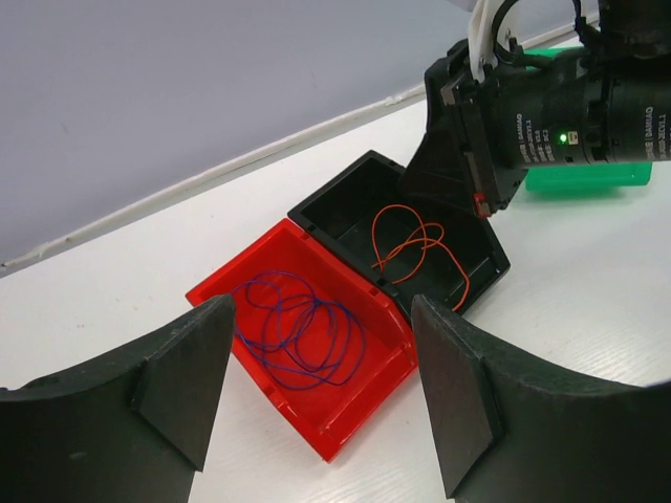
closer: the spot at (340,129) or the red bin located at (362,410): The red bin located at (362,410)
camera-to-spot at (207,25) distance: 0.449 meters
Distance (the spot at (340,129), the red bin located at (362,410)): 0.413 meters
nearer item, the spot at (625,326) vs the spot at (569,225): The spot at (625,326)
